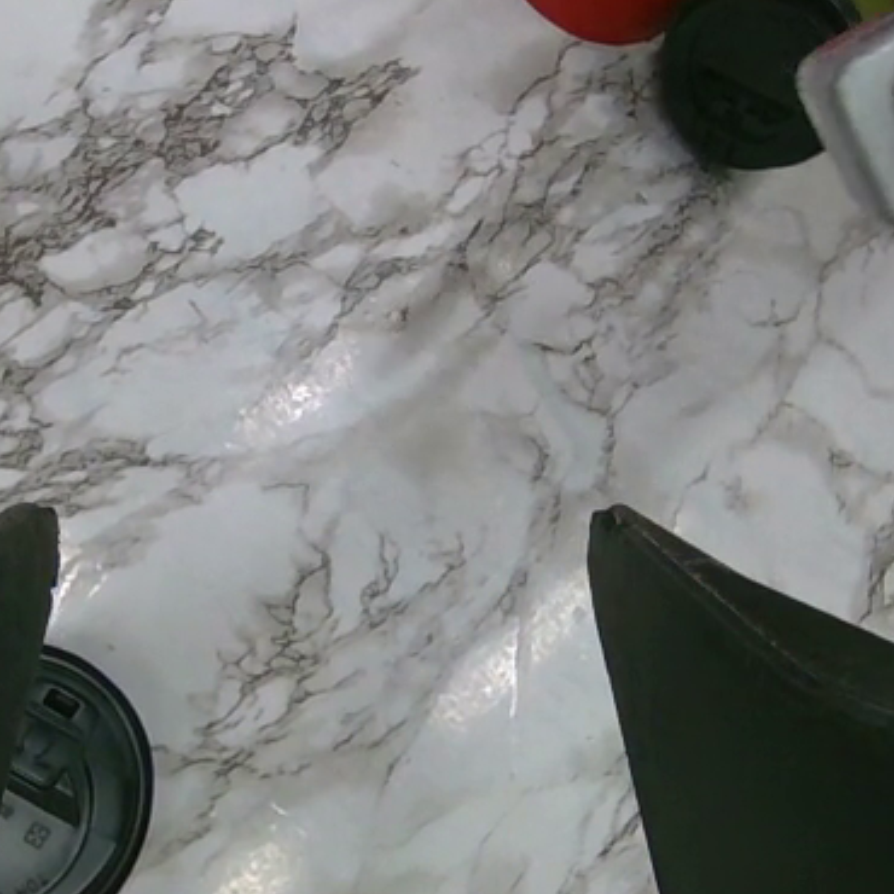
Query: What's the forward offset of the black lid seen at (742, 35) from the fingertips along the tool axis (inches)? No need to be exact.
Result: Something like 11 inches.
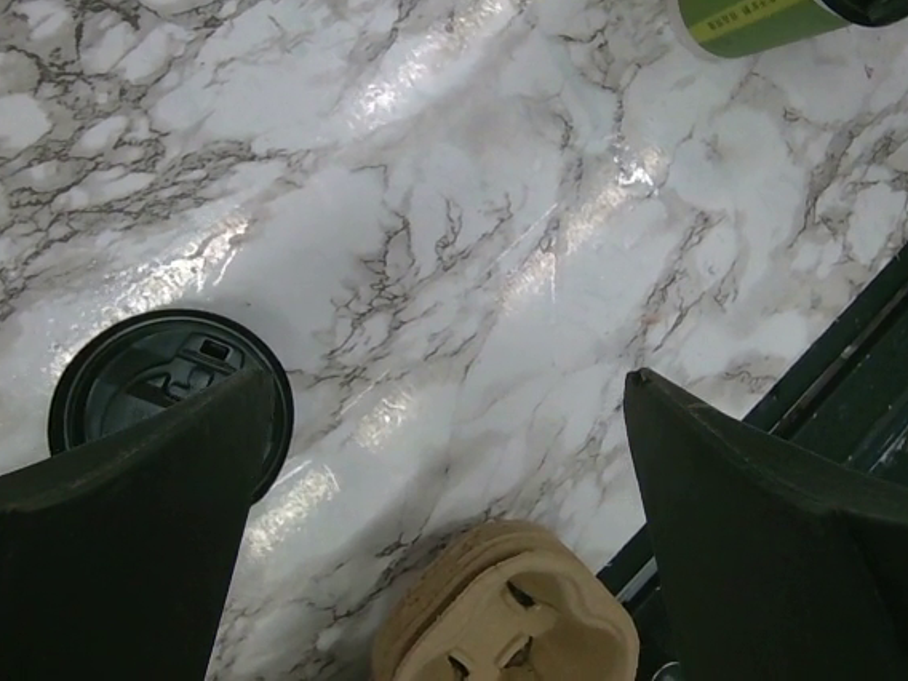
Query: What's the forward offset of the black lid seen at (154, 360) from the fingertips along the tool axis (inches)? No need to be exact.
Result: Something like 3 inches.
